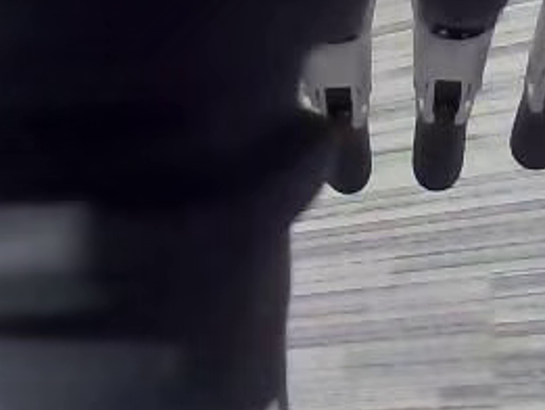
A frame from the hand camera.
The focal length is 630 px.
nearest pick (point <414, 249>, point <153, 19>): Point <153, 19>.
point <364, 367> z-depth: 63.0 centimetres.
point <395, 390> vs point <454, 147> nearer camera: Point <454, 147>.
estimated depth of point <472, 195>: 65.8 centimetres.
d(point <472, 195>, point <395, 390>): 22.1 centimetres.
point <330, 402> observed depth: 63.2 centimetres.
